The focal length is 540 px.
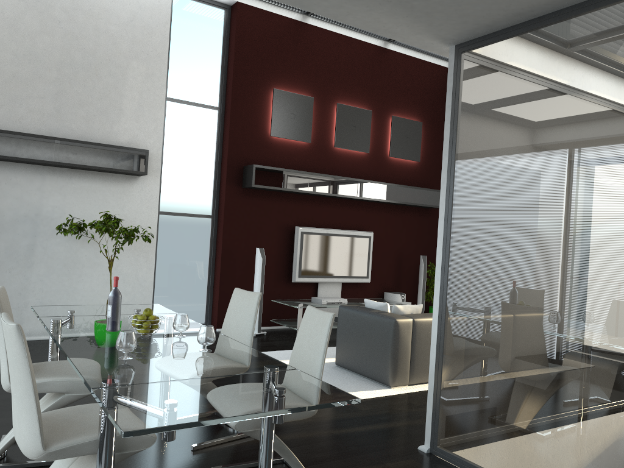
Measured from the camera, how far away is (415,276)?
9.32 meters

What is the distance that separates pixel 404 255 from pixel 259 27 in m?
4.30

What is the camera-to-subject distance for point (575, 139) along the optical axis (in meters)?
2.84

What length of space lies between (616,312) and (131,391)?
2.24 meters

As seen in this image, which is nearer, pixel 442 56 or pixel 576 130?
pixel 576 130

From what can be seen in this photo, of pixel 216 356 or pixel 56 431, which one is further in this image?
pixel 216 356

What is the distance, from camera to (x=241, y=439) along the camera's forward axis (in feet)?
11.8

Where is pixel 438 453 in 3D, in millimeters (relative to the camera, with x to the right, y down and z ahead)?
(820, 1425, 3506)

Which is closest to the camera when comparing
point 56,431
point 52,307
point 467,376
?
point 56,431

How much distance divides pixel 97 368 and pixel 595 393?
7.80 feet

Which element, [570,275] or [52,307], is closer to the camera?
[570,275]

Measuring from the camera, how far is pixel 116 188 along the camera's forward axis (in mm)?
6575

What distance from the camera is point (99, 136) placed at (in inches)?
254

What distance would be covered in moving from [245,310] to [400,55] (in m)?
6.53

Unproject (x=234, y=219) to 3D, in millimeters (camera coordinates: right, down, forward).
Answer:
(-1069, -197, 7437)

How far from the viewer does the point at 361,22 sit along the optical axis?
3.29m

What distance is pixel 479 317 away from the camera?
3.29 metres

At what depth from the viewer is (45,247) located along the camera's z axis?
6.17 meters

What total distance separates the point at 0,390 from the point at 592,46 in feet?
15.6

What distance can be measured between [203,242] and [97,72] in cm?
250

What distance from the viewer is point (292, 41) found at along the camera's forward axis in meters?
7.85

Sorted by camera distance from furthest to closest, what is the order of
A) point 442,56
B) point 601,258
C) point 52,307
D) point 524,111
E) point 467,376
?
point 442,56 → point 52,307 → point 467,376 → point 524,111 → point 601,258

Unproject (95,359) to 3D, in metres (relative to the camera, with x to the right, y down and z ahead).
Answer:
(-1.01, 0.59, 2.54)
